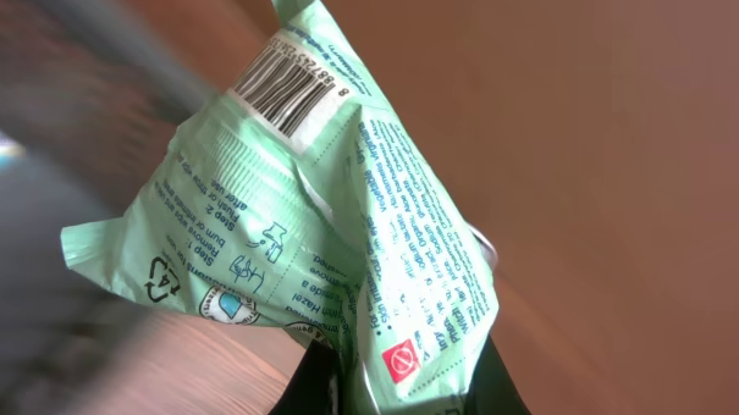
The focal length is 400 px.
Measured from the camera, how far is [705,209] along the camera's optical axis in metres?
0.490

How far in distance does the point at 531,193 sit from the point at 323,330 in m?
0.585

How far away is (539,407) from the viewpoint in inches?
29.12

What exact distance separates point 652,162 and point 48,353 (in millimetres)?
684

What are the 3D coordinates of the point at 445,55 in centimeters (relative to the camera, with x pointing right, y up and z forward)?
(10.0, 19.9, 51.8)

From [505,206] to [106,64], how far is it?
1.961 ft

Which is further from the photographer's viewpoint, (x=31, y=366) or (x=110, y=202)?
(x=110, y=202)

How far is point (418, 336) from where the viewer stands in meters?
0.070

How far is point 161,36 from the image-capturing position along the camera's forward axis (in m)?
0.544

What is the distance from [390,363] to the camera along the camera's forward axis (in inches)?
2.70

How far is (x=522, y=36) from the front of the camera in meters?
0.453

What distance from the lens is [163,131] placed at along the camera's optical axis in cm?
50.6

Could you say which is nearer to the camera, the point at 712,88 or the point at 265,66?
the point at 265,66

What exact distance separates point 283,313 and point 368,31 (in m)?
0.535

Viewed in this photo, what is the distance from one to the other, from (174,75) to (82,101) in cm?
11.6

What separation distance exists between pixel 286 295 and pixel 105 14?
59.7 cm

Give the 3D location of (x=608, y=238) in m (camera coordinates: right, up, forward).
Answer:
(0.368, -0.048, 0.597)

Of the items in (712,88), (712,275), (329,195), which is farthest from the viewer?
(712,275)

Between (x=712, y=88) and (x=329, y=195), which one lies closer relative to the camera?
(x=329, y=195)

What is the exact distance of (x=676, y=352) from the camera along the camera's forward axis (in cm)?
70.6

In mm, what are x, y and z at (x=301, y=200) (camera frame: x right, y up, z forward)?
(-14, 1, 80)

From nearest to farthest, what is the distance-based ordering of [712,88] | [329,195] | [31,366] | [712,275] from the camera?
[329,195] → [31,366] → [712,88] → [712,275]

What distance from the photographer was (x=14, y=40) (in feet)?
1.448
